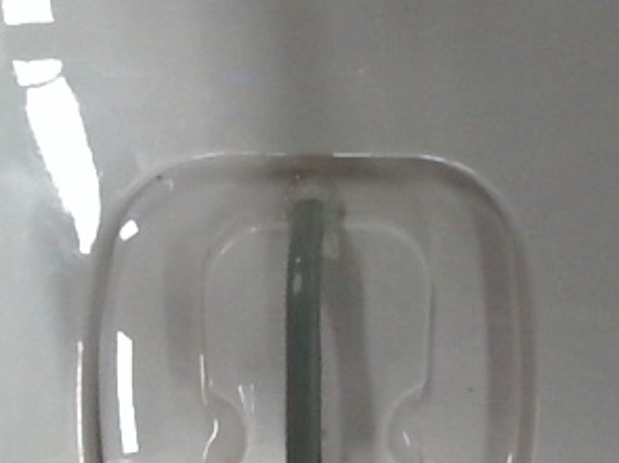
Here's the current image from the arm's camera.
How far does the camera sit from the point at (275, 78)? I need it in metres.
Answer:
It's roughly 0.199m from the lens.
At what distance from the camera does the point at (72, 288) appear? I need it in metres.
Answer:
Close to 0.211m.
Between the point at (529, 409) and the point at (523, 15), what's the distance? I need it in metres.
Answer:
I get 0.105m.
What depth would a depth sensor at the camera report for the point at (248, 47)? I need it in metres.
Answer:
About 0.197m from the camera.
How distant is the point at (72, 288) from the point at (498, 317)? I need it in metres.
Answer:
It comes to 0.111m.
For this image, determine the depth of the point at (498, 317). I need it in metres.
Answer:
The depth is 0.214m.
How far off is the point at (523, 15) from whoever took this picture? I need it in metres.
Answer:
Depth: 0.200m.
